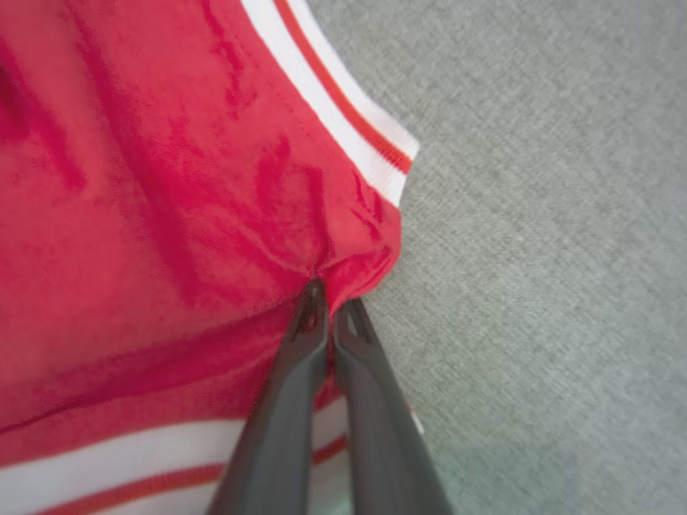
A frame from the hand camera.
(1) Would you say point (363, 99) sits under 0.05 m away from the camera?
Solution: No
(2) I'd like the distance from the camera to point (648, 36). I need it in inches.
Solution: About 4.2 in from the camera.
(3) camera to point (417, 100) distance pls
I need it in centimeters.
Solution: Estimated at 9.3 cm.
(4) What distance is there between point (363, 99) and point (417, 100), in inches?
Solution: Best guess: 0.6 in.
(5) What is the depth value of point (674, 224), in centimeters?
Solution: Close to 10.8 cm.
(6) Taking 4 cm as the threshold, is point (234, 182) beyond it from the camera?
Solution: Yes
